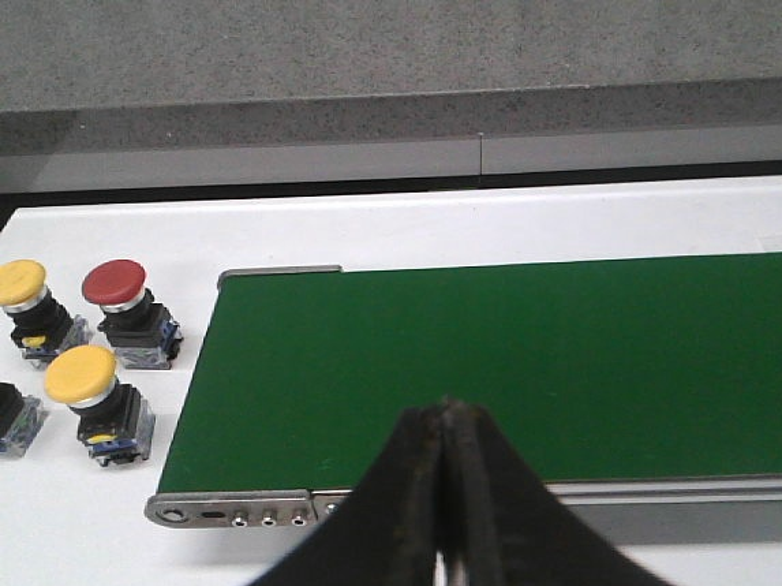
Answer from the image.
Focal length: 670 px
### How far do I need to slide sideways to line up with the yellow button near (79, 374), in mm?
I need to move sideways to line up with the yellow button near (79, 374), and the move is 191 millimeters to the left.

### Question for the scene: gripper goes 140 millimeters ahead in its facing direction — is the yellow button near (79, 374) still beyond it? Answer yes or no.
Yes

